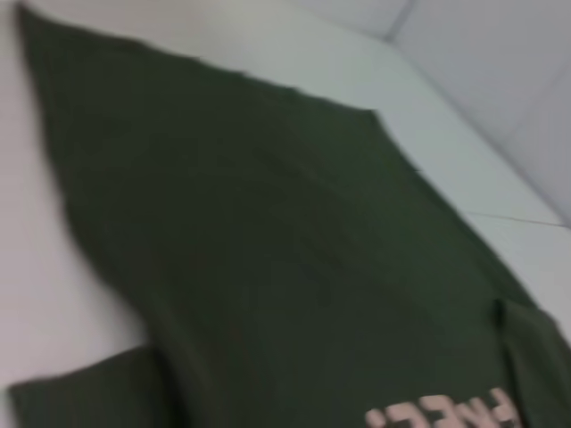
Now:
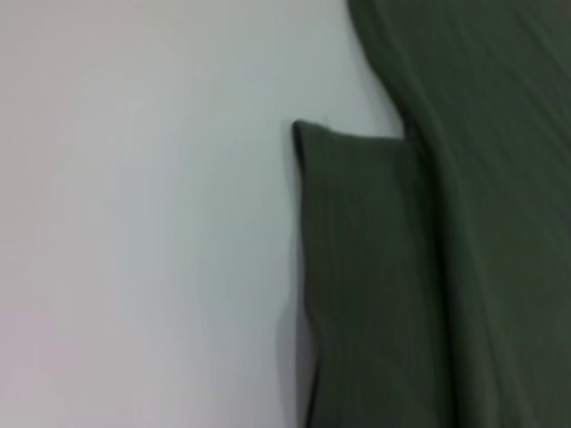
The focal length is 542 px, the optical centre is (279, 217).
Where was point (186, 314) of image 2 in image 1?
out of view
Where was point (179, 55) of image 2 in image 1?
out of view
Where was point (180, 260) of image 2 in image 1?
out of view
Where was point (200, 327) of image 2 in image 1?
out of view
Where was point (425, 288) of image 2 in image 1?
out of view
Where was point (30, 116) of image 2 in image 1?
out of view
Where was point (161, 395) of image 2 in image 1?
out of view
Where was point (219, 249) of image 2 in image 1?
out of view
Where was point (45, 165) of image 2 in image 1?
out of view
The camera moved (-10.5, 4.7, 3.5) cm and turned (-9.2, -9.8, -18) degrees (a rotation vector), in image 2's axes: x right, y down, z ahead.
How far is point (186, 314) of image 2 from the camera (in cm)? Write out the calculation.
In image 1: out of view, so can't triangulate
Depth by eye ≈ 19.7 cm
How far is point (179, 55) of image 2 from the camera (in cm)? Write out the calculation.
In image 1: out of view, so can't triangulate
Depth by eye ≈ 25.2 cm
